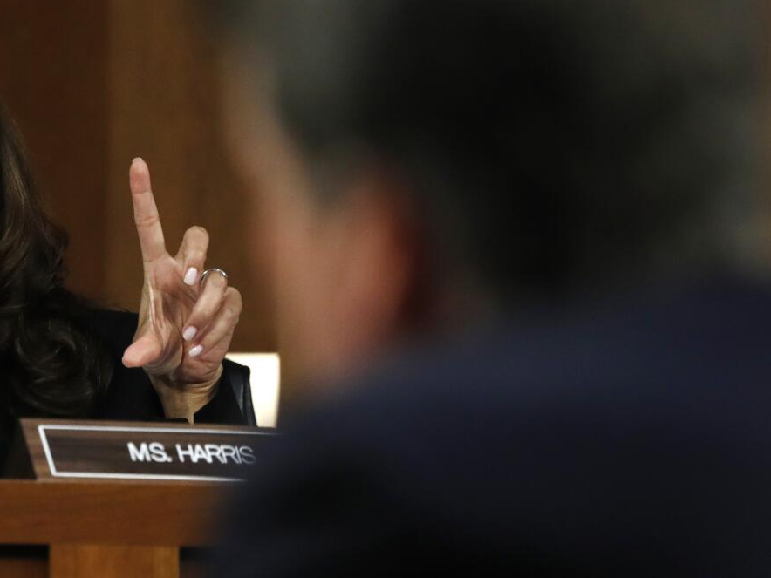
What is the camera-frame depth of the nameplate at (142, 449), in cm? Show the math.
Opposite edges: (15, 449), (260, 456)
Physical size across the line of sight ~ 17.2 cm
Apparent size = sqrt((260 - 15)**2 + (456 - 449)**2) = 245 px
Focal length ~ 8250 px
Depth = focal length * physical size / apparent size = 8250 * 17.2 / 245 = 579.2 cm
